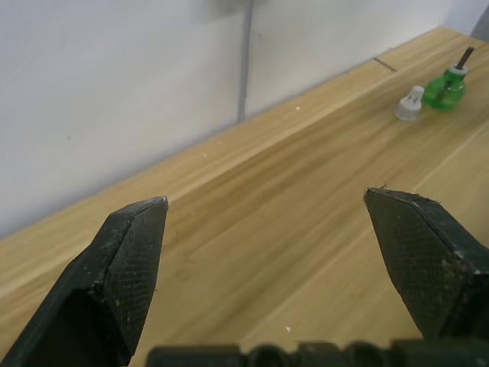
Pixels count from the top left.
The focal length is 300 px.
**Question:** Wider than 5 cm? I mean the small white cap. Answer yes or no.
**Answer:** no

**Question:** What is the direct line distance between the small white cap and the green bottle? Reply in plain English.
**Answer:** roughly 6.0 cm

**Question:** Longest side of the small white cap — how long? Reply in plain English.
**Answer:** Maybe 4.6 cm.

